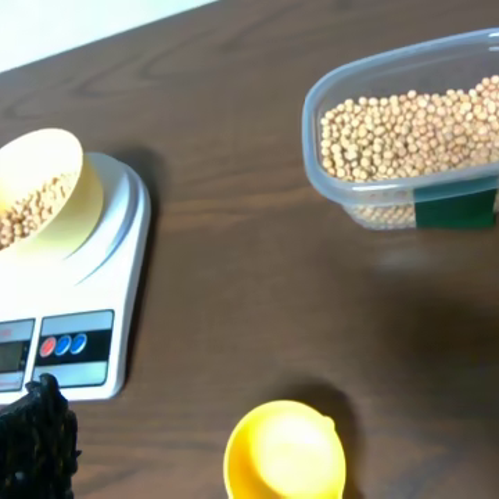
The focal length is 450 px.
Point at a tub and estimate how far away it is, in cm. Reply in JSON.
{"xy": [445, 132], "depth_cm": 29.5}
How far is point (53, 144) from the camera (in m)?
0.371
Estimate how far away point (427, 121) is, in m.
0.307
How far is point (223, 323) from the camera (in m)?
0.323
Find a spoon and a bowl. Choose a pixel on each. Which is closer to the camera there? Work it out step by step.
Spoon: at (283, 451), depth ≈ 25.0 cm
Bowl: at (17, 194), depth ≈ 38.6 cm
Depths: 25.0 < 38.6
Answer: spoon
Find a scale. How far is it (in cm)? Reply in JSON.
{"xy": [69, 298], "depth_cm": 34.9}
